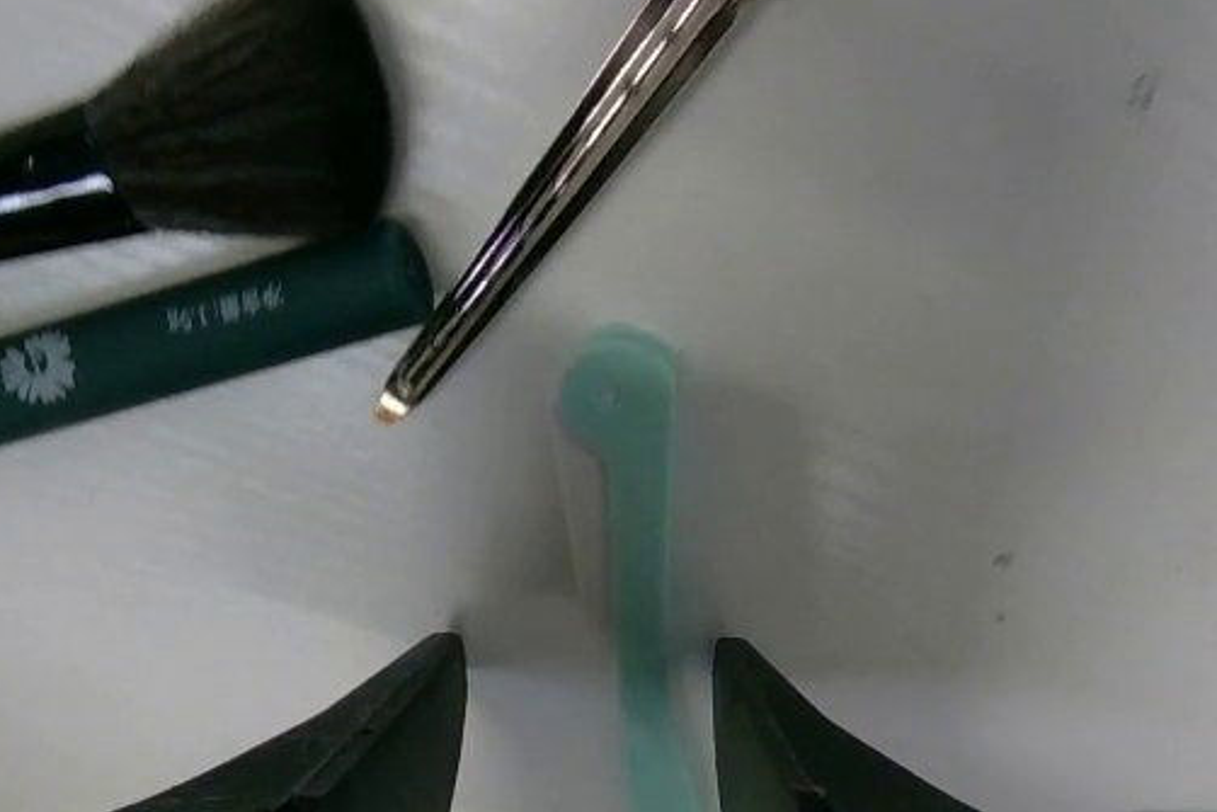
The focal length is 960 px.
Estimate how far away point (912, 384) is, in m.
0.123
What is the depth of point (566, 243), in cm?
11.5
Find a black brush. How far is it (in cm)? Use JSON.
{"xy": [238, 119], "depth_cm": 10.1}
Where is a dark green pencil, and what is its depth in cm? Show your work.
Location: (141, 350)
Opposite edges: (104, 306), (135, 405)
Apparent size = √((135 - 104)² + (405 - 306)²) = 104 px
Real size ≈ 1.2 cm
Depth = focal length · real size / apparent size = 960 · 1.2 / 104 = 11.1 cm
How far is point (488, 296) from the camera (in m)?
0.117
